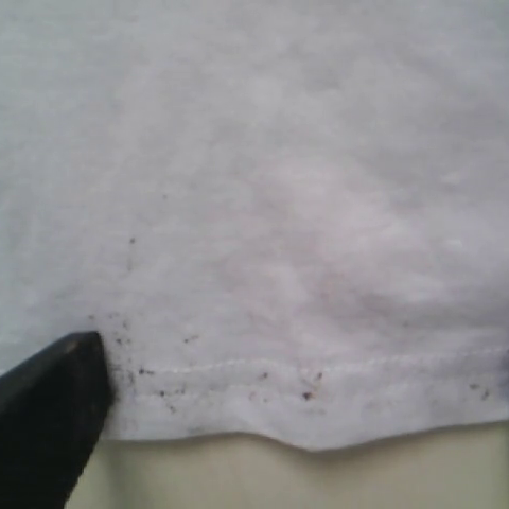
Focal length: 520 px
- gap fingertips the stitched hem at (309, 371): 4mm.
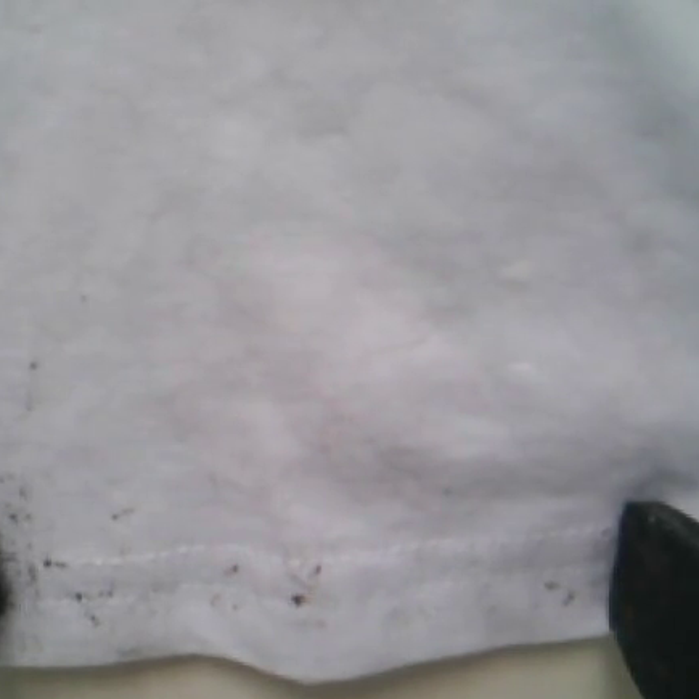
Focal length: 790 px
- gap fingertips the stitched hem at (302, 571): 5mm.
